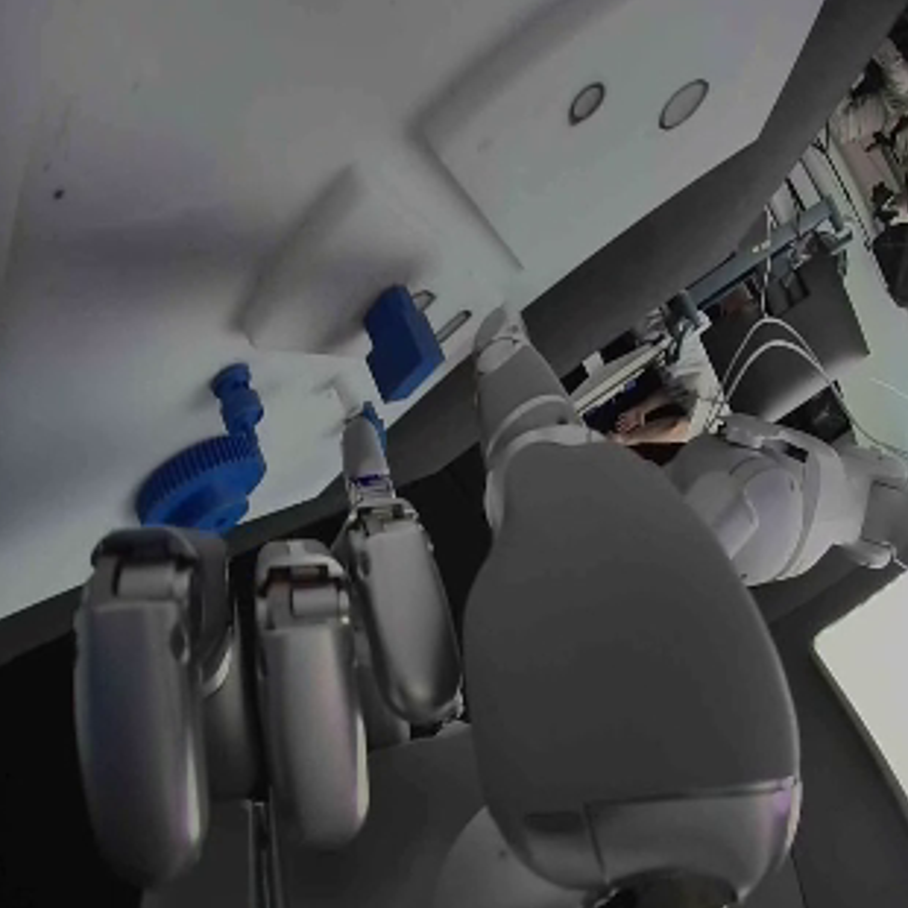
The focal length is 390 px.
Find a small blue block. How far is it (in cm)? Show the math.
Location: (399, 338)
Opposite edges: (376, 301), (417, 384)
Apparent size = sqrt((417 - 376)^2 + (384 - 301)^2) = 93 px
Real size ≈ 2.8 cm
Depth = focal length * real size / apparent size = 390 * 2.8 / 93 = 11.7 cm
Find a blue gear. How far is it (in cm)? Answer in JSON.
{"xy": [203, 461], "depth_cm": 13.1}
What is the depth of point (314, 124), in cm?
6.1
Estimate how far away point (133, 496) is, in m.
0.126
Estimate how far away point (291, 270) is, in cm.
8.8
